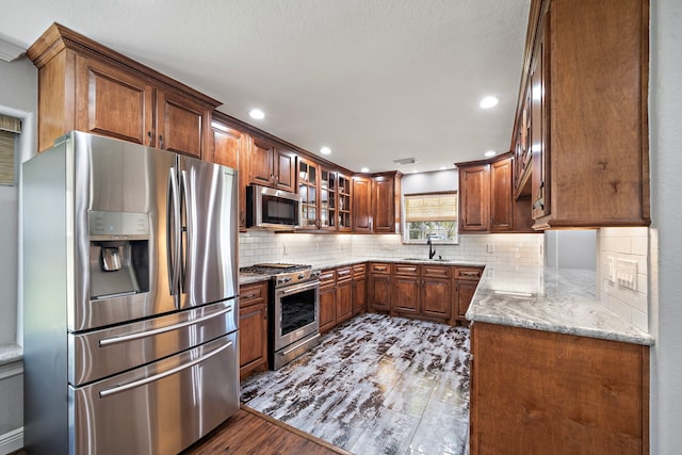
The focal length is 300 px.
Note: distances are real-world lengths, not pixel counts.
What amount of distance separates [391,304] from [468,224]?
67.1 inches

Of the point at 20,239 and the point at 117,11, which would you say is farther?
the point at 20,239

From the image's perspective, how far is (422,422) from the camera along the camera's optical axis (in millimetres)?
2090

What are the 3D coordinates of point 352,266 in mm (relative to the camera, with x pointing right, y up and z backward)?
(168, -591, -4512)

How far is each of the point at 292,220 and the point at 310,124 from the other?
1.13m

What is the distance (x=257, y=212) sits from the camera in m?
2.99

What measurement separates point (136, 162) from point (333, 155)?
2792 mm

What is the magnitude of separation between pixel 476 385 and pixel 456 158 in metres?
3.47

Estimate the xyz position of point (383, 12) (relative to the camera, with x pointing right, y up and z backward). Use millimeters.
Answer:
(207, 1059, -1480)

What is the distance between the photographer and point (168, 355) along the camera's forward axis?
5.57 ft

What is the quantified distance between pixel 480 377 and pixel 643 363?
0.59 meters

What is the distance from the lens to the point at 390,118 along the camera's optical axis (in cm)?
282

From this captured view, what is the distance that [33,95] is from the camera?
74.3 inches

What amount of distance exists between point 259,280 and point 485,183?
3486mm

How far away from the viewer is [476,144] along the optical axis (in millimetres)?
3600

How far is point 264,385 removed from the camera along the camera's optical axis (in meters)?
2.61

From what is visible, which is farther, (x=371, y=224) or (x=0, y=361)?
(x=371, y=224)

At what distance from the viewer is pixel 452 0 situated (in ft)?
4.62

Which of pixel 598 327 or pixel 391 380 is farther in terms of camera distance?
pixel 391 380

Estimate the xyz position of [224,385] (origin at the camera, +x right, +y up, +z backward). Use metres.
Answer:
(-0.78, -1.06, -2.02)

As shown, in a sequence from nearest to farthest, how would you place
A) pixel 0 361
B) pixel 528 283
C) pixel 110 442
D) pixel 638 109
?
pixel 638 109
pixel 110 442
pixel 0 361
pixel 528 283

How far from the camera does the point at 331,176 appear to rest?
4641 mm

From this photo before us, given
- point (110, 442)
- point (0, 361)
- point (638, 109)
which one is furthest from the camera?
point (0, 361)
